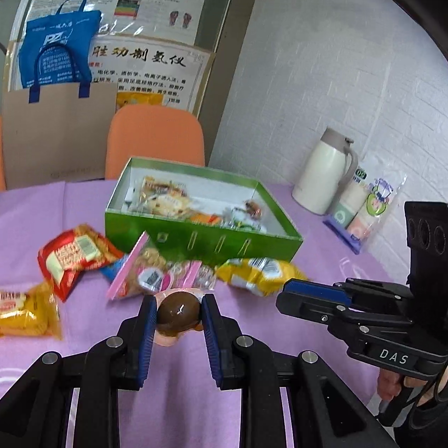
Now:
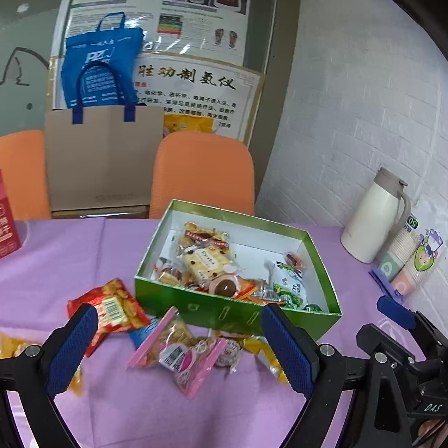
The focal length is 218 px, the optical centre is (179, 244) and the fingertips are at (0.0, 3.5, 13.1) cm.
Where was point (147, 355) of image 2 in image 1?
[125, 282]
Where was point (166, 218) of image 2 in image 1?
[125, 173]
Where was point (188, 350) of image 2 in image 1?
[164, 274]
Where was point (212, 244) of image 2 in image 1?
[172, 191]
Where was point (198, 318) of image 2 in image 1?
[167, 251]
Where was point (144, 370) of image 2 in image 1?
[122, 303]
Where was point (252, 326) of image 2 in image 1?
[219, 256]
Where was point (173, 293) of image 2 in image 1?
[143, 223]
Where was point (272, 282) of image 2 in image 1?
[232, 219]
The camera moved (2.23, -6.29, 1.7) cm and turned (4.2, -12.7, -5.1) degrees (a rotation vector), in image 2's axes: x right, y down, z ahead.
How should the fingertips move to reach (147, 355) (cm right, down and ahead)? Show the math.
In image 1: (125, 282)
Lens distortion: too large to triangulate
Depth by eye ≈ 20.1 cm
Right of the camera ≈ -3.3 cm
Down from the camera ≈ 11.3 cm
From the fingertips = (right, down, depth) - fingertips = (-3.3, 11.3, 20.1) - (0.0, 3.5, 13.1) = (-3.3, 7.8, 7.0) cm
Between the fingers? no
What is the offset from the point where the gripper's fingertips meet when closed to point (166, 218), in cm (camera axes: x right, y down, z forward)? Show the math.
In image 1: (125, 173)
Lens distortion: too large to triangulate
Depth by eye ≈ 36.6 cm
Right of the camera = (x - centre x) * depth / focal length = (166 - 179) * 36.6 / 218 = -2.2 cm
Down from the camera = (y - centre y) * depth / focal length = (218 - 244) * 36.6 / 218 = -4.4 cm
From the fingertips = (right, down, depth) - fingertips = (-2.2, -4.4, 36.6) - (0.0, 3.5, 13.1) = (-2.2, -7.9, 23.5) cm
Between the fingers? no
